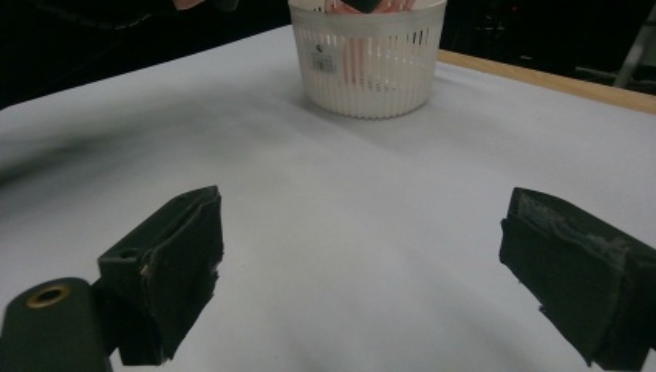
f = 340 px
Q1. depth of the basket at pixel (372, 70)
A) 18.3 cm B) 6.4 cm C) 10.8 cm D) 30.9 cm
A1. D

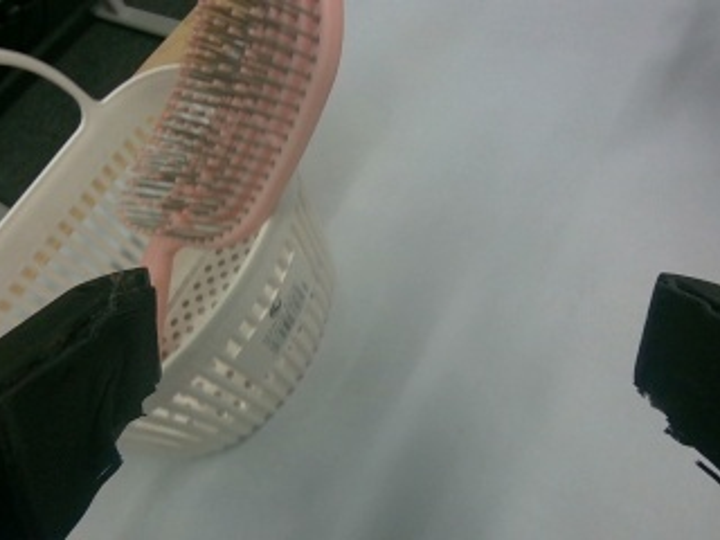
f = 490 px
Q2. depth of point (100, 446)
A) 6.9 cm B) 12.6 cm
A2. A

